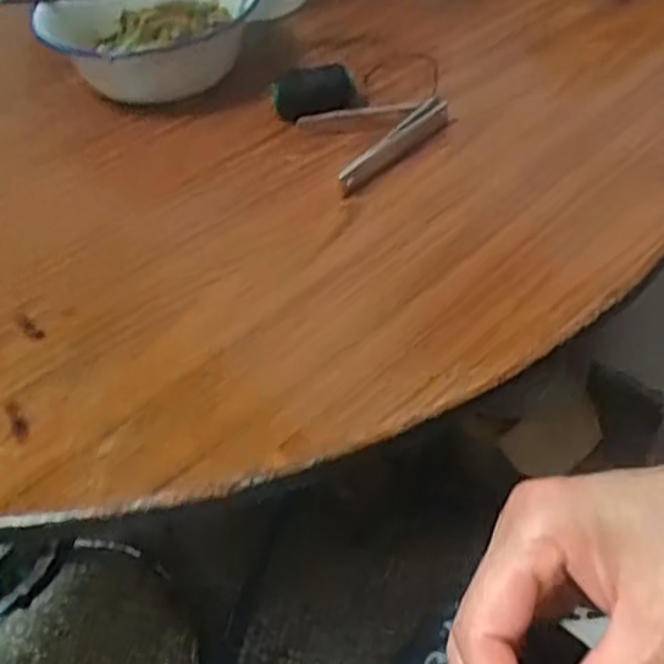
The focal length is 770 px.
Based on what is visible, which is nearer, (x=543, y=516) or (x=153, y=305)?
(x=543, y=516)

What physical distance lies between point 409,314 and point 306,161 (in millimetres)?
147

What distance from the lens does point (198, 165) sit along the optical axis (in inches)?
19.21

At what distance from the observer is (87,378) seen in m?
0.362

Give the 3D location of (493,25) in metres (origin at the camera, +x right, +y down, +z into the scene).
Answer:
(0.127, -0.241, 0.594)

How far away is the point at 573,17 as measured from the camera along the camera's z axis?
1.917ft

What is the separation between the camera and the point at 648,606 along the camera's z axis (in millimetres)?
245

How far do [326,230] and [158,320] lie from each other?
109 millimetres

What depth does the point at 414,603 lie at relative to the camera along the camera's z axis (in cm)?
108.0

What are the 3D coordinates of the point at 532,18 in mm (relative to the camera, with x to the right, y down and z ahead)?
(155, -242, 585)

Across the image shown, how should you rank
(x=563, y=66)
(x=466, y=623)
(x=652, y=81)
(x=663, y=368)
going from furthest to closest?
(x=663, y=368), (x=563, y=66), (x=652, y=81), (x=466, y=623)

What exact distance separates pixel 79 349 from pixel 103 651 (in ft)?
2.592

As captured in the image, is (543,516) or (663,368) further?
(663,368)

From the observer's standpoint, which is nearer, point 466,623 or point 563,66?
point 466,623

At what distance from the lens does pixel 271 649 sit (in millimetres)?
1048

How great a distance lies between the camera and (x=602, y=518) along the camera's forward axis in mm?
256

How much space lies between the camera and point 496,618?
0.828ft

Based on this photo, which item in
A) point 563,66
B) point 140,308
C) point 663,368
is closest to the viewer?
point 140,308

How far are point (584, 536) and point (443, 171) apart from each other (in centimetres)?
26.0

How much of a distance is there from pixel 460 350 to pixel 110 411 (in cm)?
16.1

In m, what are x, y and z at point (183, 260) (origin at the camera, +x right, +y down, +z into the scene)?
(-0.082, -0.040, 0.424)

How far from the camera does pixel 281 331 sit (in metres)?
0.376
